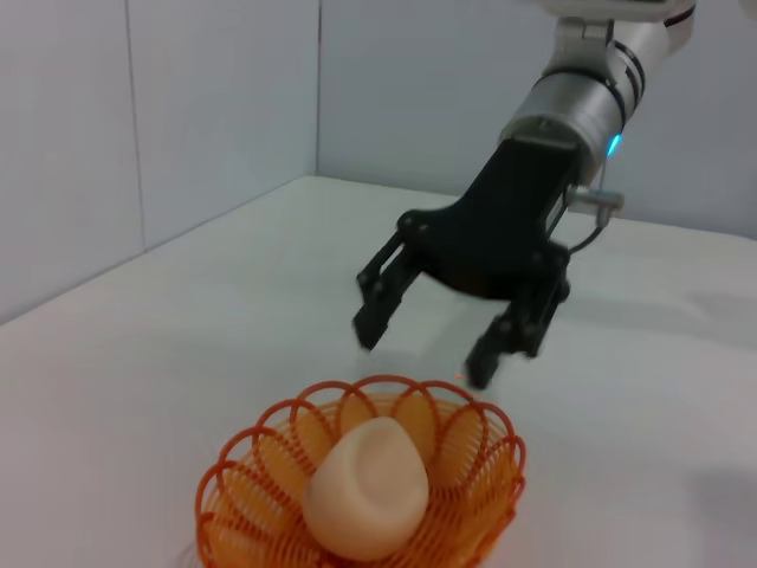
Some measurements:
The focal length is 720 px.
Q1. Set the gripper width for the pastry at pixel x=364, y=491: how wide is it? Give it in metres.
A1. 0.063 m

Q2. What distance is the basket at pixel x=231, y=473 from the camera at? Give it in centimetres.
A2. 33.6 cm

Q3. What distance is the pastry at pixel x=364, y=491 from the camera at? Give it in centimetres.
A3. 31.9 cm

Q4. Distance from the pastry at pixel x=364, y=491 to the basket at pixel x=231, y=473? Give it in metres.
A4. 0.064 m

